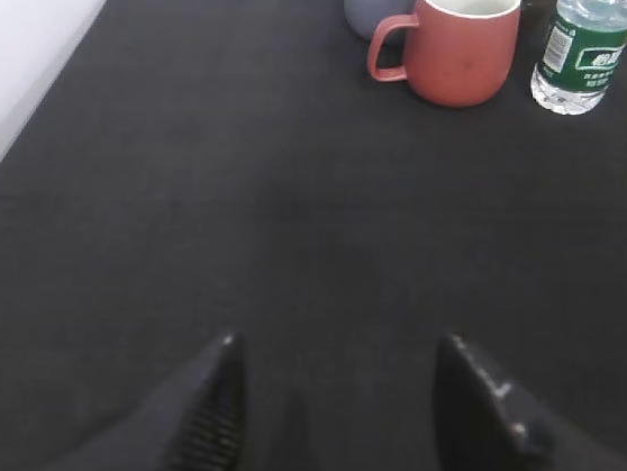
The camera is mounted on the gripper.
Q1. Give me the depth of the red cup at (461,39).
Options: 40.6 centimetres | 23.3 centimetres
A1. 40.6 centimetres

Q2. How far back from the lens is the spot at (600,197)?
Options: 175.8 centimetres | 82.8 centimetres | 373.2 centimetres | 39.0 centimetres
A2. 39.0 centimetres

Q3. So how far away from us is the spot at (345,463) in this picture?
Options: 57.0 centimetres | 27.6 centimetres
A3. 27.6 centimetres

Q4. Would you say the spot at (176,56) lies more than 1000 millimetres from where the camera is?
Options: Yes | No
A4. No

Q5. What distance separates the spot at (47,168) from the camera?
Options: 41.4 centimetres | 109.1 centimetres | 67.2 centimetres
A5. 41.4 centimetres

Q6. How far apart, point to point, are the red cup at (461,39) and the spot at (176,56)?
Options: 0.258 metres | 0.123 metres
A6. 0.258 metres

